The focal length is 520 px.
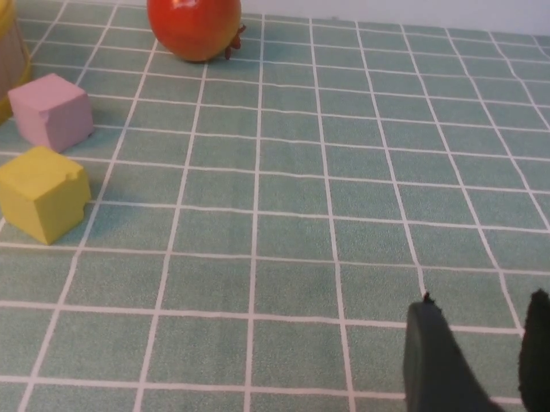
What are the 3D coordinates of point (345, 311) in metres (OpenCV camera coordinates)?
(0.037, 0.056, 0.272)

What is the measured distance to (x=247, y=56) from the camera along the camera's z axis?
47.3cm

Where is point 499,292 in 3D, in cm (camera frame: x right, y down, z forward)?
(12.6, 4.9, 29.1)

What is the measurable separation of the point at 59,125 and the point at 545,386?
1.028ft

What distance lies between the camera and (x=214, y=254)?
29.4 cm

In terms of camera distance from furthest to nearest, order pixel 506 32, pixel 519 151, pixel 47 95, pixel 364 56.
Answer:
pixel 506 32
pixel 364 56
pixel 519 151
pixel 47 95

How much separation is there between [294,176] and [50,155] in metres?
0.151

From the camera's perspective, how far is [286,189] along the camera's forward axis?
13.46 inches

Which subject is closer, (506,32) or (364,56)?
(364,56)

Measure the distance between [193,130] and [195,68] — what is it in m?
0.092

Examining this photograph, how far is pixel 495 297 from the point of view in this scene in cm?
28.9

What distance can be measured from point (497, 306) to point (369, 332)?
0.253 ft

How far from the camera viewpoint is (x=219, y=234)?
0.306 metres

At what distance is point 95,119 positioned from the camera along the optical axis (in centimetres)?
37.9

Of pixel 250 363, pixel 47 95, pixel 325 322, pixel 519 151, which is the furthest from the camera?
pixel 519 151

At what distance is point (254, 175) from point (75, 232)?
0.118 metres

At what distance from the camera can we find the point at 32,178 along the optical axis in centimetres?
27.6

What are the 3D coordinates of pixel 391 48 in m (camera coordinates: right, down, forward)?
(0.113, -0.153, 0.509)

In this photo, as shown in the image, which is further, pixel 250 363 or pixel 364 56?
pixel 364 56

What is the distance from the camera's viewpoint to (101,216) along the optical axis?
12.15 inches

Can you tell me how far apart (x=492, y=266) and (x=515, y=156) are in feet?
0.414

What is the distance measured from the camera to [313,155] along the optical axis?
372 millimetres

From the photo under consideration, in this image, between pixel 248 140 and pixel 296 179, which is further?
pixel 248 140
